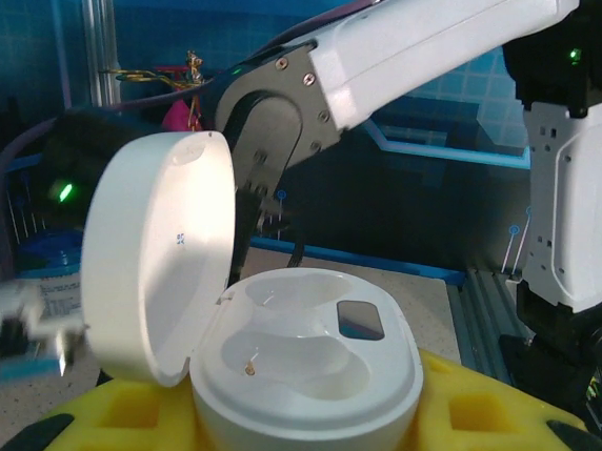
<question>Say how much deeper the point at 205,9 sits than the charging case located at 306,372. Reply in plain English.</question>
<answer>It's 0.642 meters farther away.</answer>
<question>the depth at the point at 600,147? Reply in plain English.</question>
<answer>Close to 0.314 meters.</answer>
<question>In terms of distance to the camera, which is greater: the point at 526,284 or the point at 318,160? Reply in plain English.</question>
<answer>The point at 318,160 lies farther out.</answer>
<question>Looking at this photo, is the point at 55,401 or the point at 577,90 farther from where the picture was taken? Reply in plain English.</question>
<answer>Probably the point at 55,401.</answer>
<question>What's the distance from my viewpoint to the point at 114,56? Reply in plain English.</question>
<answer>It's 0.767 meters away.</answer>
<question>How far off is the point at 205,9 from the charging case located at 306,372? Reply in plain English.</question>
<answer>roughly 0.775 meters</answer>
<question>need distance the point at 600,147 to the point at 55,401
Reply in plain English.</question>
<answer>My estimate is 0.542 meters.</answer>
